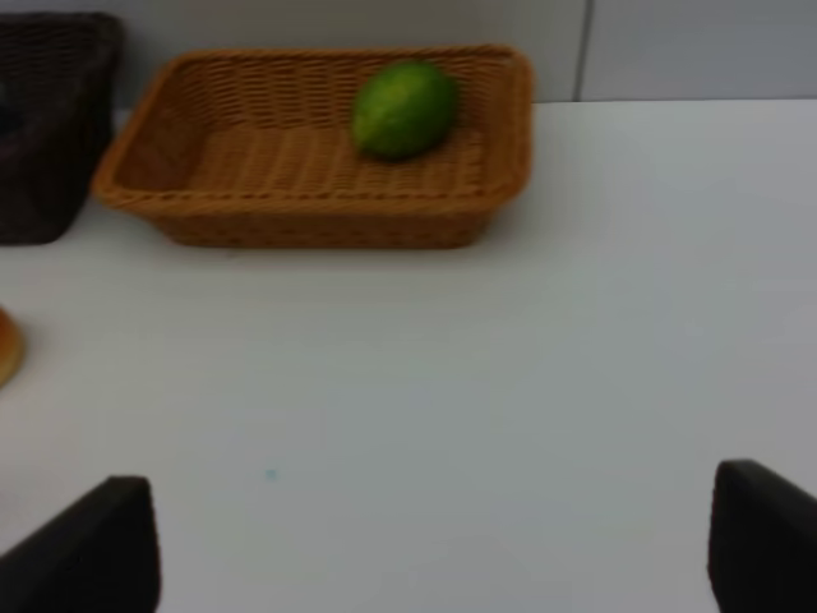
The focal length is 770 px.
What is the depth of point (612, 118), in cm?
64.0
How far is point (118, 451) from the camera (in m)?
0.45
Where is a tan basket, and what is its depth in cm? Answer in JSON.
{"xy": [257, 167], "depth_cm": 62.1}
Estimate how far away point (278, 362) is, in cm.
48.6
